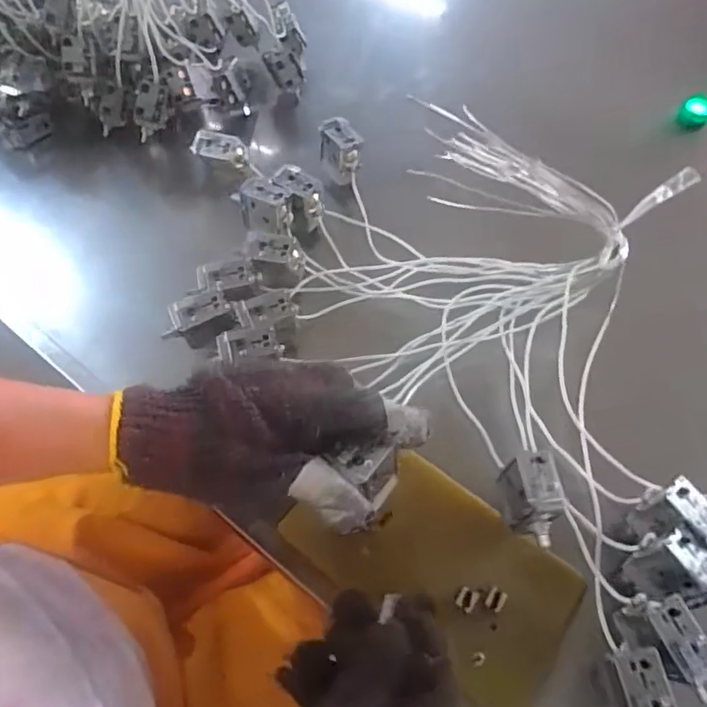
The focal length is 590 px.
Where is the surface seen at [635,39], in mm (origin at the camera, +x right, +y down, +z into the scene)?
(825, -917, 1676)

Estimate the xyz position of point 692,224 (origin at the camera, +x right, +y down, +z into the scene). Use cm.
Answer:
(43.5, -16.6, 74.3)

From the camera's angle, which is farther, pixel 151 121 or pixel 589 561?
pixel 151 121

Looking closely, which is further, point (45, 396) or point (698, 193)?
point (698, 193)

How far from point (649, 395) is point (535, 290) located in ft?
1.503

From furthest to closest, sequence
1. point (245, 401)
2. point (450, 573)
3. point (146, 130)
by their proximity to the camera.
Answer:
1. point (146, 130)
2. point (450, 573)
3. point (245, 401)

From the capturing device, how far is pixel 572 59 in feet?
5.865

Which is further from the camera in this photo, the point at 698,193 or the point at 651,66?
the point at 651,66

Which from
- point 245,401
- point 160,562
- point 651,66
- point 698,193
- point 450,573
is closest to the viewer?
point 245,401

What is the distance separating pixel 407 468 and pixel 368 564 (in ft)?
0.219

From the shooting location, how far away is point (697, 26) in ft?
5.172

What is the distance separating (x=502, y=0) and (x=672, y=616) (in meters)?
1.790

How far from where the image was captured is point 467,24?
1710 mm

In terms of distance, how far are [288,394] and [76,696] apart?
0.676 ft

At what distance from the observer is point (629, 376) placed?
0.800m

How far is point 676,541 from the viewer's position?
338 millimetres

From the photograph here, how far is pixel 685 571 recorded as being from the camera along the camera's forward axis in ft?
1.101

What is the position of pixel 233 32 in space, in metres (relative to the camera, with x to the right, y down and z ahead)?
(-0.129, -0.347, 0.629)

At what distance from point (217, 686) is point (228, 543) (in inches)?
6.26

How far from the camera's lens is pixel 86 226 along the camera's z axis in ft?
1.899

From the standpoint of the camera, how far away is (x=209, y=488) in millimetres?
305

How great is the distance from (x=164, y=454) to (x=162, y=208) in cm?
36.1

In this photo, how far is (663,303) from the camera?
77.8 cm
